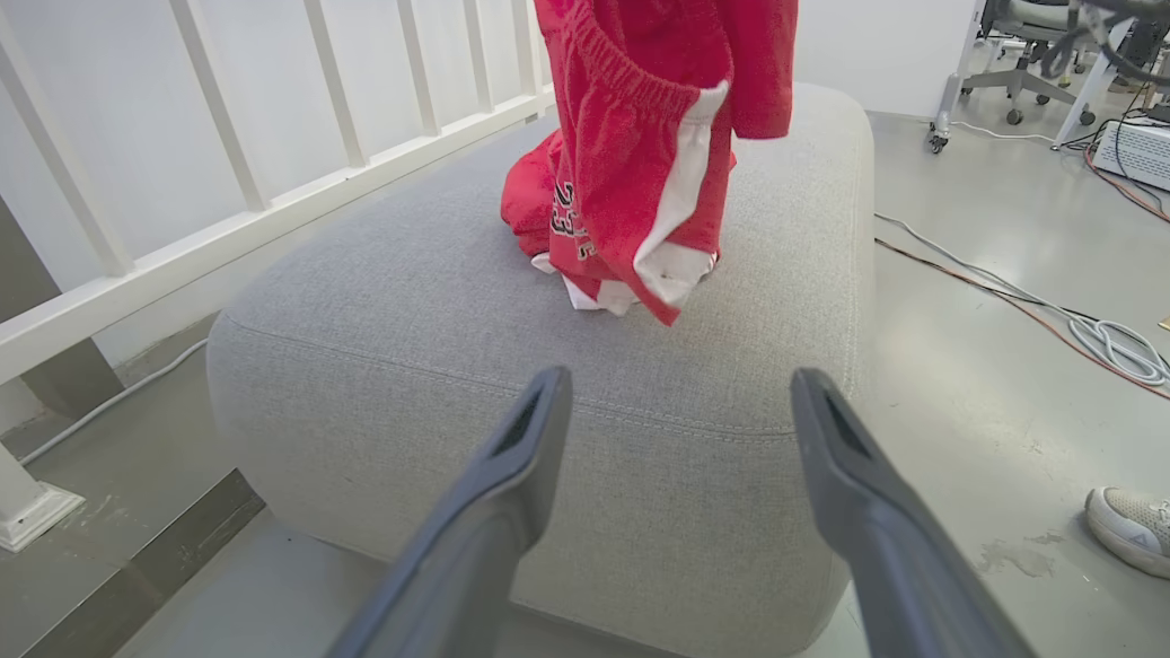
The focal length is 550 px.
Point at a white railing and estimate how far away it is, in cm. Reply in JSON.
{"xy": [166, 271], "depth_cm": 60.8}
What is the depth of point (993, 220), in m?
1.506
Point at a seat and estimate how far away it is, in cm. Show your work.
Pixel: (448, 305)
Edges: (207, 375), (868, 375)
Apparent size = 868 - 207 = 661 px
True size ~ 50.9 cm
Depth = focal length * true size / apparent size = 550 * 50.9 / 661 = 42.4 cm
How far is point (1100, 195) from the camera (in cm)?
174.9
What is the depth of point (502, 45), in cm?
124.2
